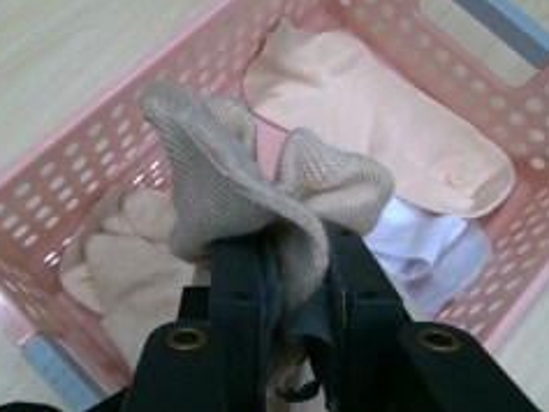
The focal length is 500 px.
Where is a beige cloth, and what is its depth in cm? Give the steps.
Position in the image: (318, 89)
Edges: (263, 51), (507, 192)
Size in pixels = sqrt((507 - 263)^2 + (192 - 51)^2) = 282 px
True size: about 17.8 cm
Distance = focal length * true size / size in pixels = 500 * 17.8 / 282 = 31.6 cm
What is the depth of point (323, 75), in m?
0.336
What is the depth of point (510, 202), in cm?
31.9
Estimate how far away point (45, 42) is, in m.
0.337
